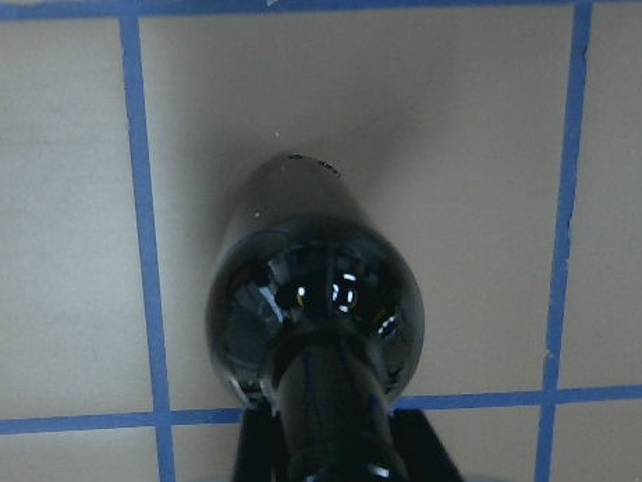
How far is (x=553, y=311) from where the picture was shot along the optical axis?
0.398 m

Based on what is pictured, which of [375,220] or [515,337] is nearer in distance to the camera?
[375,220]

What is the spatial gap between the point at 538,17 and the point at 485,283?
152mm

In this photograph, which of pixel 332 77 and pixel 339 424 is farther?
pixel 332 77

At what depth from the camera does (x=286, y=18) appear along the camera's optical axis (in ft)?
1.093

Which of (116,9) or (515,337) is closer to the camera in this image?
(116,9)

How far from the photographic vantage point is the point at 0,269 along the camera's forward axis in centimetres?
35.7

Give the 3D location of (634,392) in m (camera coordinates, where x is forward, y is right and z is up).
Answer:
(0.420, 0.197, -0.095)

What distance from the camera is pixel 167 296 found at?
371 mm

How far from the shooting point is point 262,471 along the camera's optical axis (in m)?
0.130

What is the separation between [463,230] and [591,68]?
0.112 metres

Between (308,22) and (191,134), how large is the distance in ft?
0.283

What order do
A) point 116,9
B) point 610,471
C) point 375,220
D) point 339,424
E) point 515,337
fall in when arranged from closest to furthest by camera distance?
point 339,424
point 116,9
point 375,220
point 515,337
point 610,471

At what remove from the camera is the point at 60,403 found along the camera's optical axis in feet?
1.261

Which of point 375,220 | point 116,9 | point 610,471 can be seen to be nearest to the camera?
point 116,9

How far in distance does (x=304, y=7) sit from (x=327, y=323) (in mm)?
205

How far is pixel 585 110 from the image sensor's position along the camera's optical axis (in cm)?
36.4

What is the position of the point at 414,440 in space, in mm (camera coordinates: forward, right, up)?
(143, 20, -43)

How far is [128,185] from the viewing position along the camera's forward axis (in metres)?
0.351

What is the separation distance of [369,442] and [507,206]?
0.875 feet

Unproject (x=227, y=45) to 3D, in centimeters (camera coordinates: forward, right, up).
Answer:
(33.4, -4.9, 10.3)

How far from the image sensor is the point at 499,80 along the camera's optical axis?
0.354 m

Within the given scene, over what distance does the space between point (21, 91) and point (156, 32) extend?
0.078m
